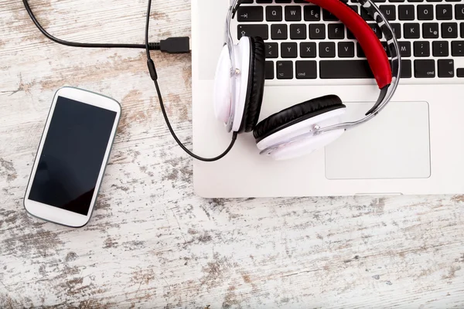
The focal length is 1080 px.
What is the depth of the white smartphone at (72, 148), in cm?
104.5
